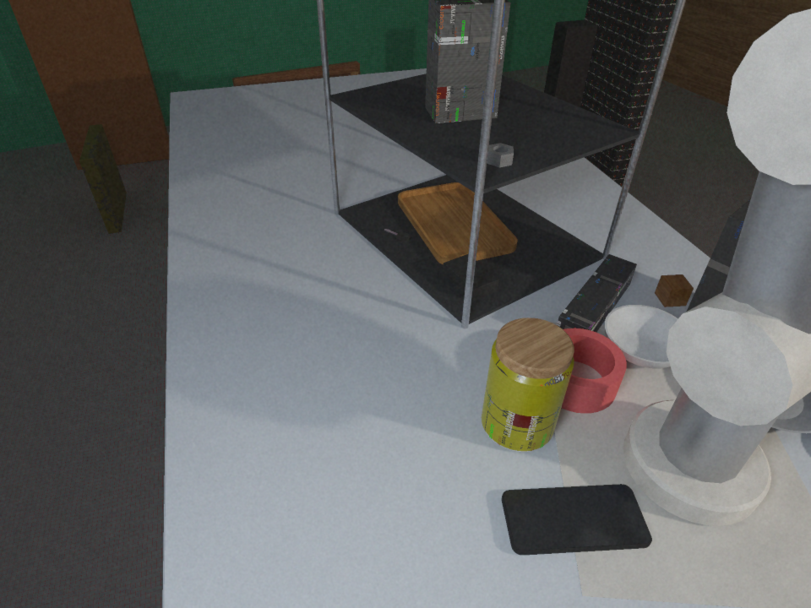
The bowl at pixel (640, 333) is at a depth of 790 mm.
Of the box at pixel (481, 277) and the phone at pixel (574, 519), the lower depth value goes to the phone.
The distance from the camera to pixel (294, 32) comes out to 3529 mm.
In this photo, of pixel (404, 182) and pixel (134, 596), the one closer to the camera is pixel (404, 182).
In camera coordinates, pixel (768, 367) has a depth of 440 mm.
The distance from the camera to pixel (307, 409) comes out to 687 mm.
Pixel (623, 540) lies at roughly 554 mm from the camera.
